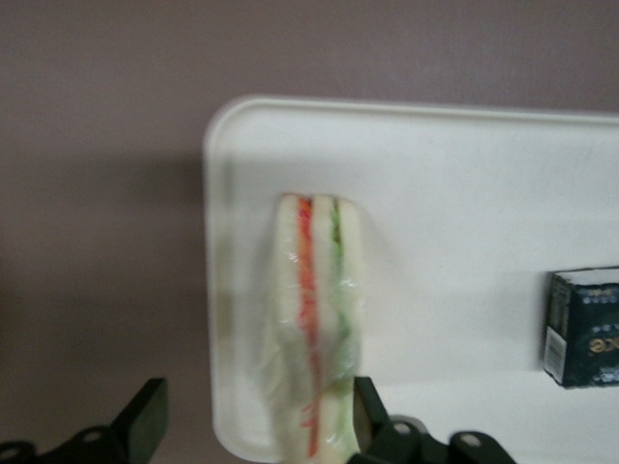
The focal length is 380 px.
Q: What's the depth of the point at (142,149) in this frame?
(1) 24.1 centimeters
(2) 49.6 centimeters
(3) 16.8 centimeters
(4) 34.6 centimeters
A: 1
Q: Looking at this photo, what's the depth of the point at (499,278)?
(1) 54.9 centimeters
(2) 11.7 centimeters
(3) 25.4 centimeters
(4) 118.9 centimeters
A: 3
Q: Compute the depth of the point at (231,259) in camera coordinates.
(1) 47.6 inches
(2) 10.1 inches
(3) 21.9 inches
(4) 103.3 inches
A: 2
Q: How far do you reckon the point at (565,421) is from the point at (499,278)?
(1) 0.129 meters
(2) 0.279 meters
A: 1
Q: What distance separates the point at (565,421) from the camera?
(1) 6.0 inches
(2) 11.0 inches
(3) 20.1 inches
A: 2
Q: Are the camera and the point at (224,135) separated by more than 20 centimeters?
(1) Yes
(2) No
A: 1
